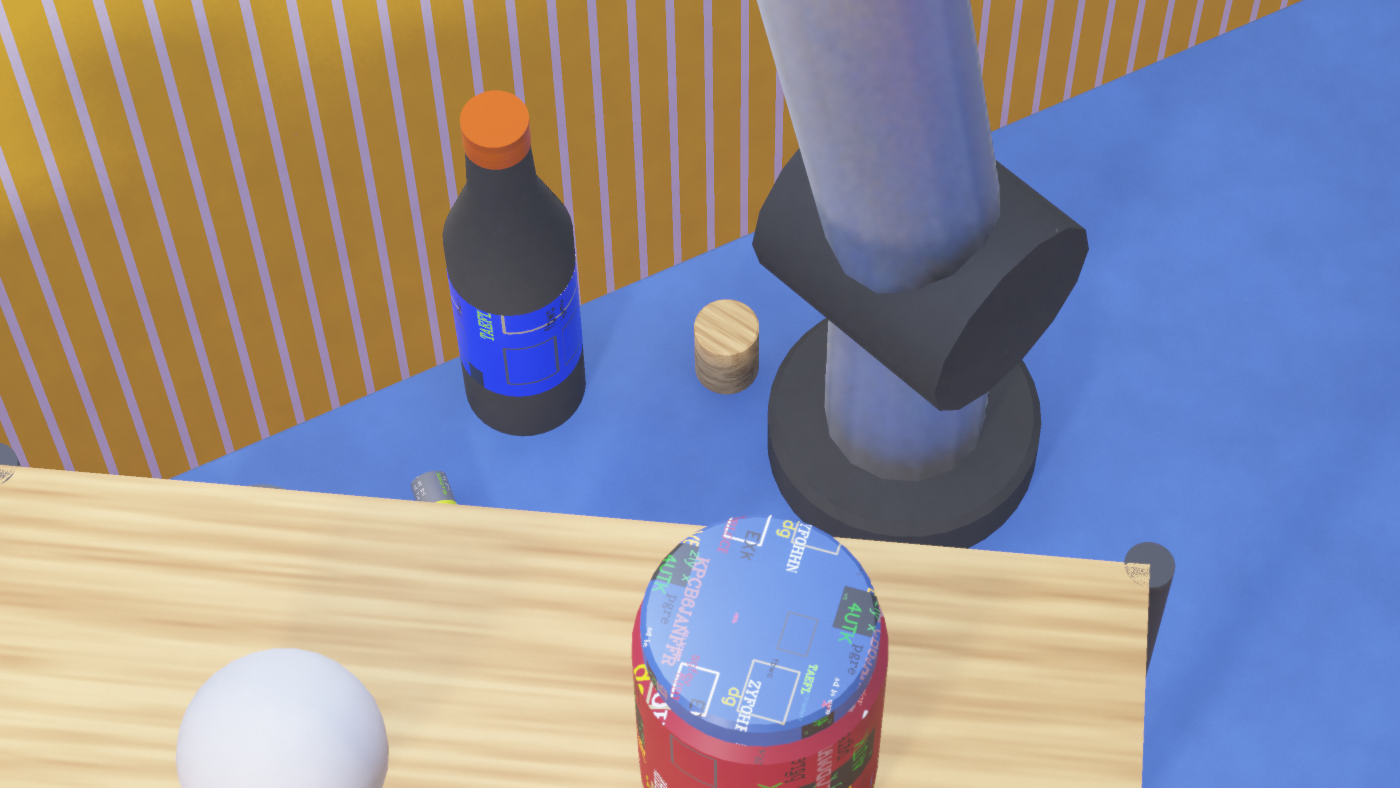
<question>For this image, determine the depth of the bottle at [512, 277]. I need it in feet.</question>
<answer>4.7 ft</answer>
<question>What is the depth value of the surface at [848, 23] in feet?</question>
<answer>3.7 ft</answer>
<question>delta depth the cylinder at [726, 346] vs the jar at [759, 661] in feet?</question>
<answer>1.7 ft</answer>
